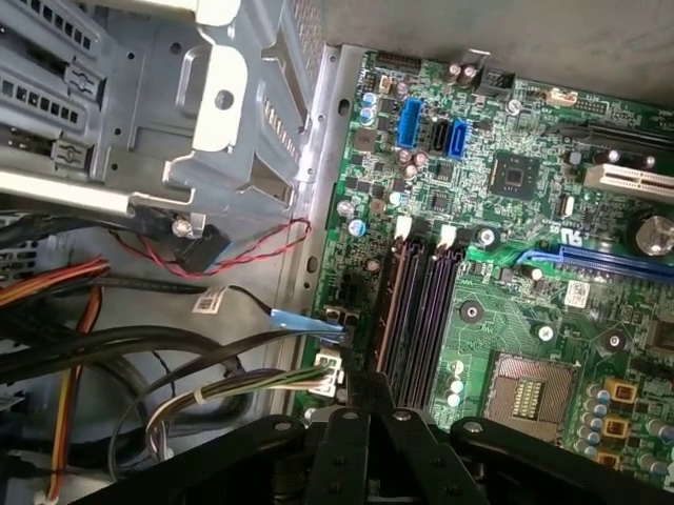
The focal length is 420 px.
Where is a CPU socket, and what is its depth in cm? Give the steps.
Pixel: (523, 392)
Edges: (489, 385), (569, 405)
Size in the image = sqrt((569 - 489)^2 + (405 - 385)^2) = 82 px
Physical size: about 4.2 cm
Distance = focal length * physical size / size in the image = 420 * 4.2 / 82 = 21.5 cm
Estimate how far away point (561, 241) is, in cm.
20.9
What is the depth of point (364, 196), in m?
0.209
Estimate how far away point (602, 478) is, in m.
0.081
